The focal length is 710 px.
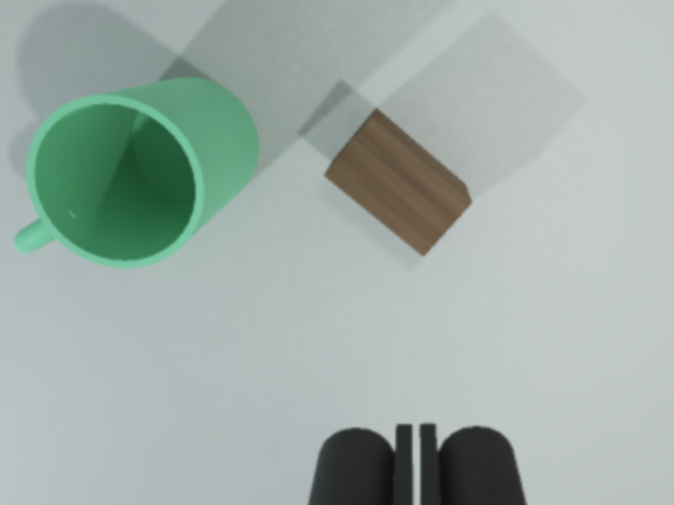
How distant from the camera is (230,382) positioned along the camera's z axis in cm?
41.0

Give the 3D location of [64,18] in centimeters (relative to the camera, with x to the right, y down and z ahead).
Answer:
(-13.0, -11.3, 35.9)

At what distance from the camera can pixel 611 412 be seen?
15.45 inches

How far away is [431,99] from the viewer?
352 millimetres

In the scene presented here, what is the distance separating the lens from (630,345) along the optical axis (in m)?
0.379

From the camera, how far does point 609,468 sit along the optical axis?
40.3 cm

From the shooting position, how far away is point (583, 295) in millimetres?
374

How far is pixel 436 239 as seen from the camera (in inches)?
12.94

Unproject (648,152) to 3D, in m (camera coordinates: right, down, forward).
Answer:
(0.159, -0.051, 0.348)

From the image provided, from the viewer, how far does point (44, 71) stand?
36.7cm

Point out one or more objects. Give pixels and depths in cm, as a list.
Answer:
- mug (136, 170): 36.8 cm
- block (399, 182): 32.3 cm
